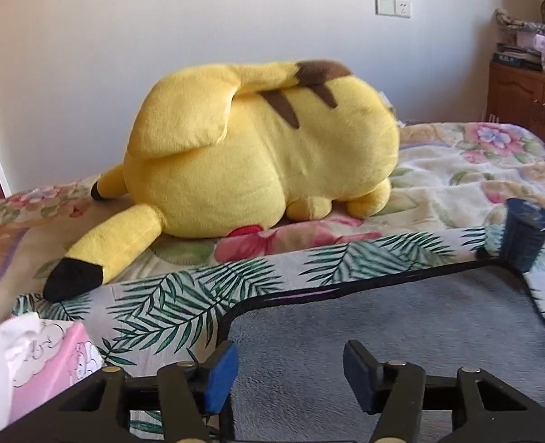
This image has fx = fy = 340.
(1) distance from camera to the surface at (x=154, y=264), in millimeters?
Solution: 382 mm
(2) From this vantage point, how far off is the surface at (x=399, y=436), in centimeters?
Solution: 5.6 cm
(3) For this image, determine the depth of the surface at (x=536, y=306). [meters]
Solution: 0.239 m
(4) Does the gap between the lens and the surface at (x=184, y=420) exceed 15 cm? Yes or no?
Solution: no
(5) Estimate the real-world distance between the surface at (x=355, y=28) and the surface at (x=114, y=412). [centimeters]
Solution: 153.3 cm
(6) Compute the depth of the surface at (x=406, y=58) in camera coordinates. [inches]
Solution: 52.6 in
